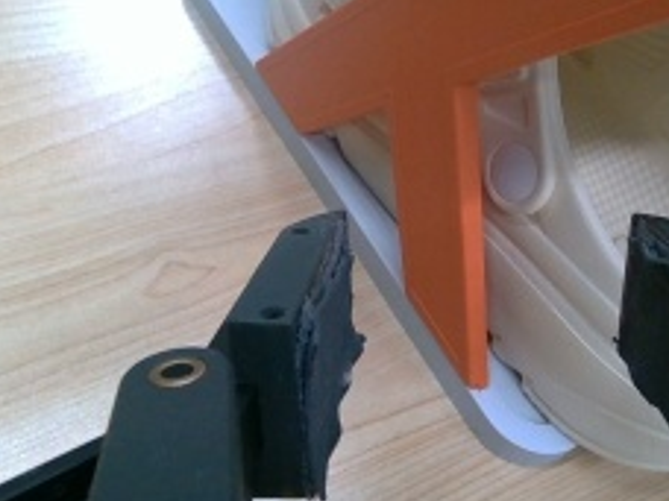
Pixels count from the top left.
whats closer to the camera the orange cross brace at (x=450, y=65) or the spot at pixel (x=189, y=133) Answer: the orange cross brace at (x=450, y=65)
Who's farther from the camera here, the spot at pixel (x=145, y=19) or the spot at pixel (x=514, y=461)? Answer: the spot at pixel (x=145, y=19)
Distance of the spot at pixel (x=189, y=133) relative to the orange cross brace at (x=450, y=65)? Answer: around 11.9 cm
